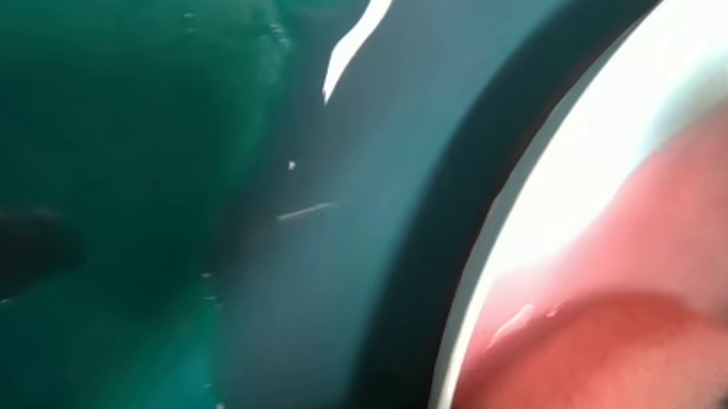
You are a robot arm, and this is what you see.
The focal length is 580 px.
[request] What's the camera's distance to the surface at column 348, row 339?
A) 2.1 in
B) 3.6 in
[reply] B
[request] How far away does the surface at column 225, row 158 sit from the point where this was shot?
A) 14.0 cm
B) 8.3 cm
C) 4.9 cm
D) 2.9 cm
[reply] B
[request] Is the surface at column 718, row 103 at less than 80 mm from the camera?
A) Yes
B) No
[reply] B
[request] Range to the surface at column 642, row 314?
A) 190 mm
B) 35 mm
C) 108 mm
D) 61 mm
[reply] C
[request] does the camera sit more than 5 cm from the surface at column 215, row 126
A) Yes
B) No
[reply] A
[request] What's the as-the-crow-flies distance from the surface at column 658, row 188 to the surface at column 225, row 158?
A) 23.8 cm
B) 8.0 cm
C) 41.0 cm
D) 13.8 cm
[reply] B
